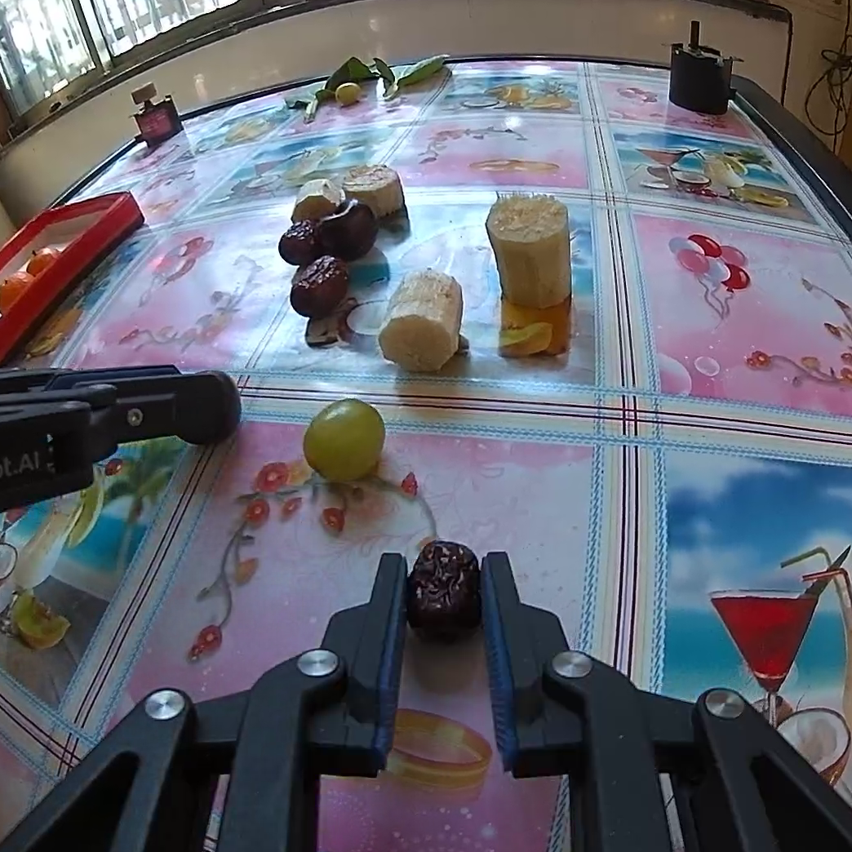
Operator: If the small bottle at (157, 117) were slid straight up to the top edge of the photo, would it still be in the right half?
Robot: no
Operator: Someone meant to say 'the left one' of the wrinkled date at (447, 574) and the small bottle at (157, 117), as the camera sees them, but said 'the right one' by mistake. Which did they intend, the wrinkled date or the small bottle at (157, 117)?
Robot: the small bottle
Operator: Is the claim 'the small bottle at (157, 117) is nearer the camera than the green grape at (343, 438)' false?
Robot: yes
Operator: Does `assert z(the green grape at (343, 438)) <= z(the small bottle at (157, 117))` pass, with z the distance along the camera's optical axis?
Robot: yes
